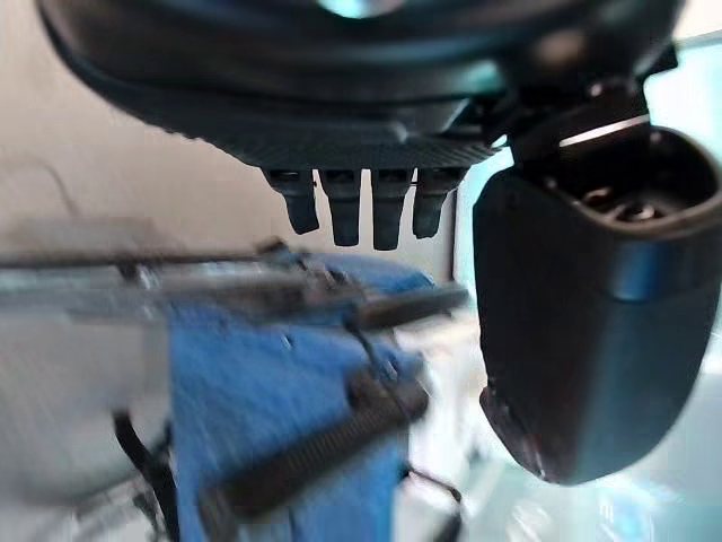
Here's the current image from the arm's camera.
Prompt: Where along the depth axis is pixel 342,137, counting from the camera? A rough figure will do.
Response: It's roughly 6cm from the lens.

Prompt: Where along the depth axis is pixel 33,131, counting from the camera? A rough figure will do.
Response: It's roughly 52cm from the lens.

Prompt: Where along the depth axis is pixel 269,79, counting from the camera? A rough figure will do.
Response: It's roughly 5cm from the lens.

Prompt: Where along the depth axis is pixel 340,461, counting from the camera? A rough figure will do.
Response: It's roughly 17cm from the lens.

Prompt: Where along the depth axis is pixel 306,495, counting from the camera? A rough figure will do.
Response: It's roughly 15cm from the lens.

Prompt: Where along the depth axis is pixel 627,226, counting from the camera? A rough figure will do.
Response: It's roughly 4cm from the lens.

